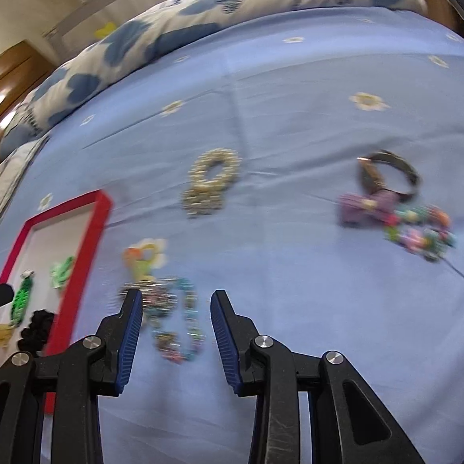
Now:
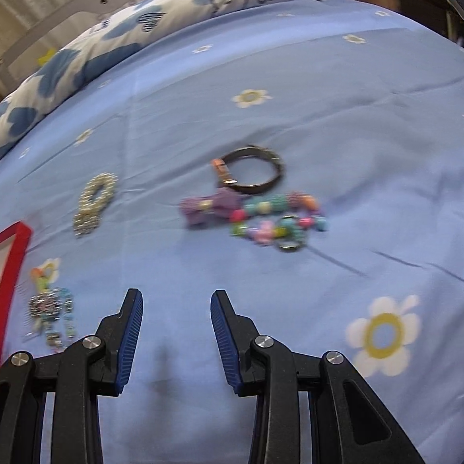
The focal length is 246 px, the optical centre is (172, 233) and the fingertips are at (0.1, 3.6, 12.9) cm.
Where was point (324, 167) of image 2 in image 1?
[447, 187]
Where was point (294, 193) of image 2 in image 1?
[432, 207]
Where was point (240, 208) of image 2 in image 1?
[393, 213]
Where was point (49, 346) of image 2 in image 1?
[158, 348]
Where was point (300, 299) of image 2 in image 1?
[442, 306]
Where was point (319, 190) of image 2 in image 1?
[446, 208]
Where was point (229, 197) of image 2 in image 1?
[390, 200]
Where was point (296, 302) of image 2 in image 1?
[439, 308]
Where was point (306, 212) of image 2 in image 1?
[440, 227]
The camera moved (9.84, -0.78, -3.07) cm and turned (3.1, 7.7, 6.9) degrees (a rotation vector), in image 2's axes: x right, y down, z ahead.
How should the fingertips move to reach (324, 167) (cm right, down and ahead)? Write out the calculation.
In image 1: (447, 187)
Lens distortion: too large to triangulate
Depth by eye ≈ 17.6 cm
Right of the camera ≈ 13.0 cm
Down from the camera ≈ -5.7 cm
From the fingertips = (right, down, depth) − fingertips = (13.0, -5.7, 17.6) − (0.1, 3.6, 12.9) = (12.9, -9.3, 4.7) cm
Would the fingertips close on that exact spot? no
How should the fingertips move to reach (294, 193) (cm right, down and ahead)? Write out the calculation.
In image 1: (432, 207)
Lens distortion: too large to triangulate
Depth by eye ≈ 17.3 cm
Right of the camera ≈ 9.5 cm
Down from the camera ≈ -3.1 cm
From the fingertips = (right, down, depth) − fingertips = (9.5, -3.1, 17.3) − (0.1, 3.6, 12.9) = (9.4, -6.7, 4.4) cm
Would the fingertips close on that exact spot? no
